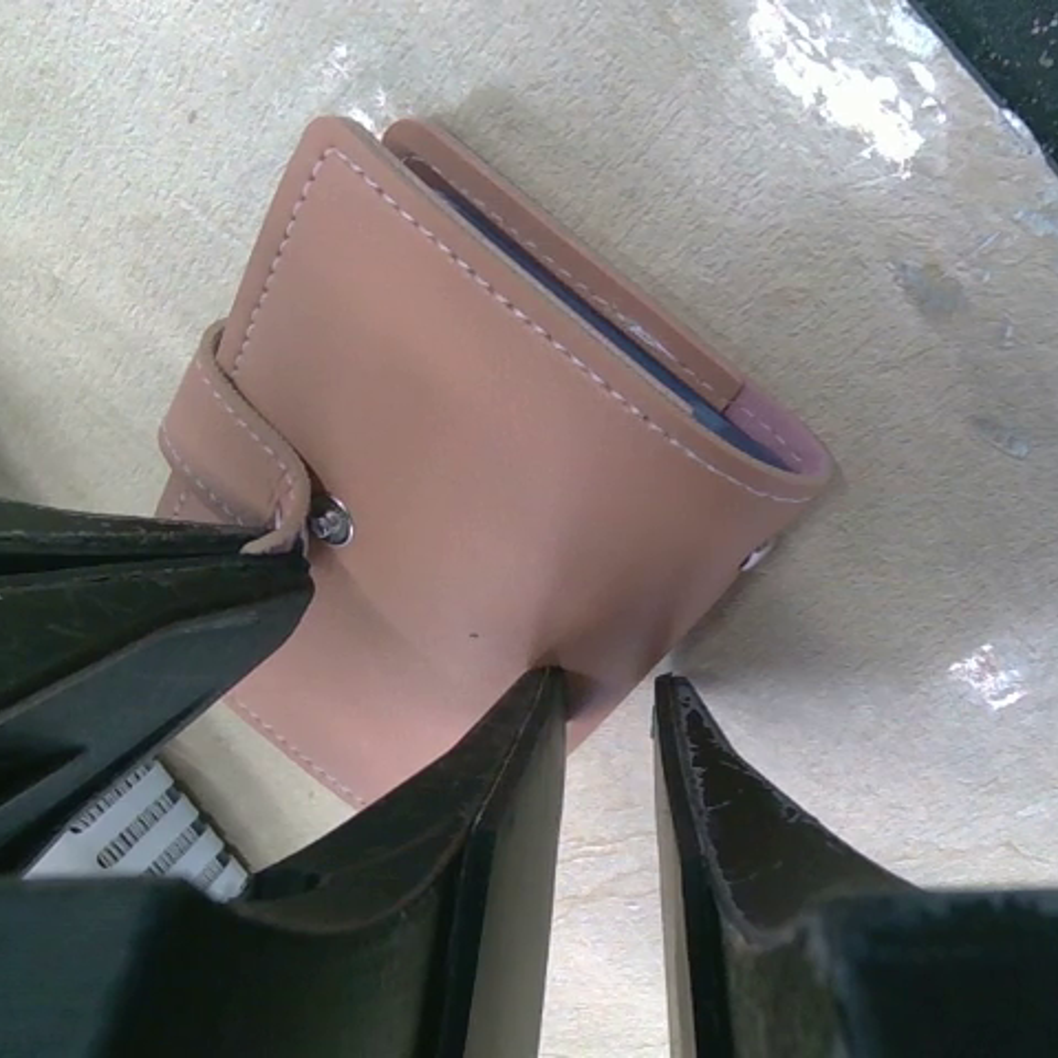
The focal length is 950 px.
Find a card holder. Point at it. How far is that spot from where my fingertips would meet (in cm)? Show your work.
Where the fingertips would meet: pixel (607, 693), depth: about 14.8 cm
Card holder: pixel (452, 408), depth: about 12.4 cm
Ahead = object depth - fingertip depth = 12.4 - 14.8 = -2.4 cm
Right of the fingertips: about -1.9 cm
Down from the fingertips: about -4.1 cm
Total distance = sqrt(ahead^2 + right^2 + down^2) = sqrt((-2.4)^2 + (-1.9)^2 + (-4.1)^2) = 5.1 cm
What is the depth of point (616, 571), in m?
0.13
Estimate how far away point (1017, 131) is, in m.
0.10
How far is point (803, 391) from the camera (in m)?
0.13
